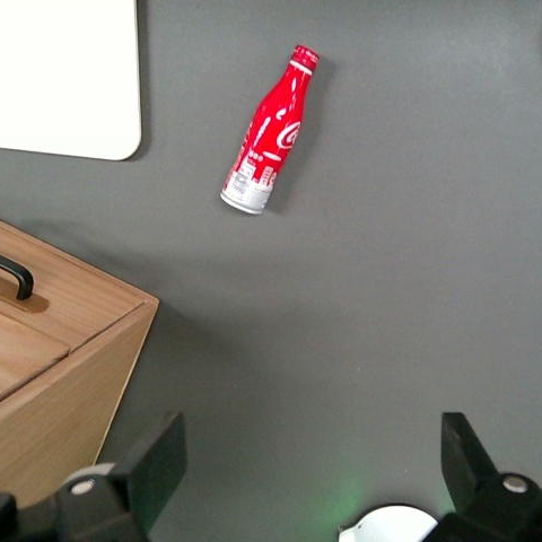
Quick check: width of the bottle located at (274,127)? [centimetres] 5.1 centimetres
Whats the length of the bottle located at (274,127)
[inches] 7.3 inches
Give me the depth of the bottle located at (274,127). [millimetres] 466 millimetres
